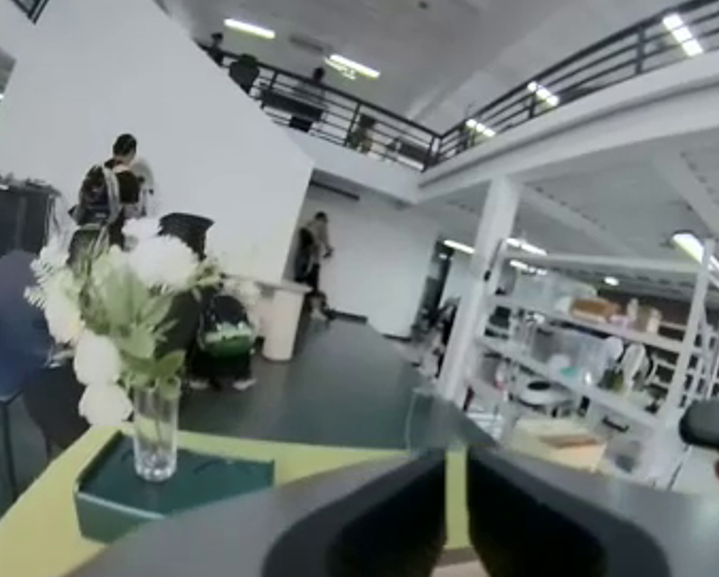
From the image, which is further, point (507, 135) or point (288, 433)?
point (507, 135)

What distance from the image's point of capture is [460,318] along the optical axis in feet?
9.918

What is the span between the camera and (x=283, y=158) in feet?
10.683

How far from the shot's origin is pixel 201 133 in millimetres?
2997

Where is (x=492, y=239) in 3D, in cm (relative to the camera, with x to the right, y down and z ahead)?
(126.1, -48.5, 287.3)

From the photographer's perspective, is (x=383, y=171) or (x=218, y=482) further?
(x=383, y=171)

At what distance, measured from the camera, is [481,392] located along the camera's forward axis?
2.672m

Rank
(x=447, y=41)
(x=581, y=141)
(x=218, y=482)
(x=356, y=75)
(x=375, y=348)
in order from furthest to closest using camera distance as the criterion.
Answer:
(x=356, y=75) > (x=447, y=41) > (x=375, y=348) > (x=581, y=141) > (x=218, y=482)

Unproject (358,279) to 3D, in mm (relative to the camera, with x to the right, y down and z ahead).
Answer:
(-26, -164, 6157)

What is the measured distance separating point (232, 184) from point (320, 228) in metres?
2.538

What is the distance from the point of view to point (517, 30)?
351.4 centimetres

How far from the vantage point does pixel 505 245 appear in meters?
2.876

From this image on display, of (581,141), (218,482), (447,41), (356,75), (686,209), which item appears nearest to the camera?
(218,482)

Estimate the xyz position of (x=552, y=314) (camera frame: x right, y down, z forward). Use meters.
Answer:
(1.362, 0.186, 2.003)

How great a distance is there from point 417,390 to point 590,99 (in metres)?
3.040

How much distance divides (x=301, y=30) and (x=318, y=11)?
2.843 ft

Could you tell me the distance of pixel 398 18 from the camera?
517.5cm

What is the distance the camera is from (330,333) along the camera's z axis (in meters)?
4.874

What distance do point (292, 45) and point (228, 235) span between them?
597.9 centimetres

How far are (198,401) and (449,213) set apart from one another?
520.3cm

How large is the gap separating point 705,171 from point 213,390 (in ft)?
13.730

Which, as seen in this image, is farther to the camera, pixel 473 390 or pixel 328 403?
pixel 473 390

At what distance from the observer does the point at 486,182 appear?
3173 millimetres
